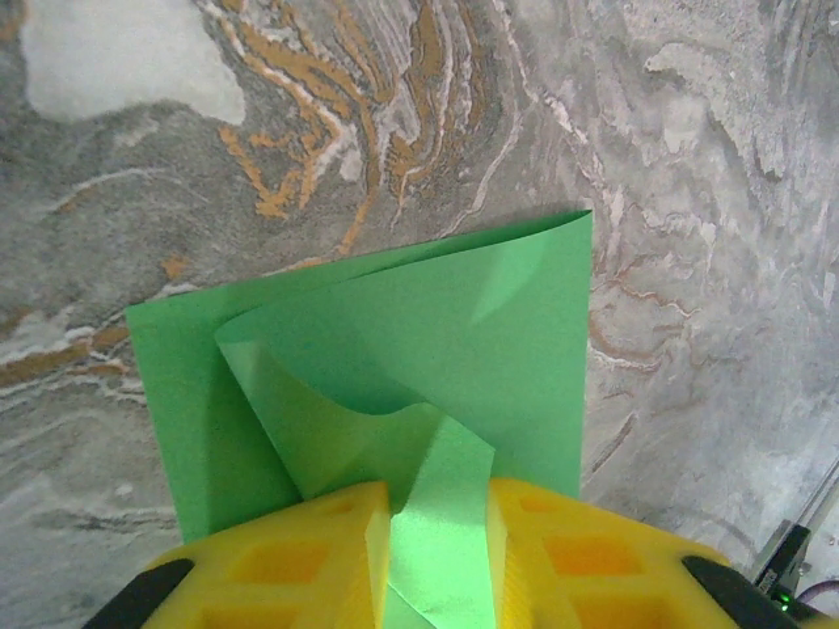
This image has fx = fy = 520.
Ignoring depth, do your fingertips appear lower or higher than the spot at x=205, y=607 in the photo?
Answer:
In the photo, the fingertips appear higher than the spot at x=205, y=607.
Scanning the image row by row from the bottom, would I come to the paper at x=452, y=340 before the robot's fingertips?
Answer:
No.
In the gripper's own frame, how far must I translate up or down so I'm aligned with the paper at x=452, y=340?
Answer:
The up/down move of the end effector in its own frame that lines it up with the paper at x=452, y=340 is 1.1 in up.
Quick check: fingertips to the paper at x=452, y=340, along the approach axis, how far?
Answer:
The paper at x=452, y=340 lies ahead of the gripper tips, along the gripper axis, by 0.6 in.
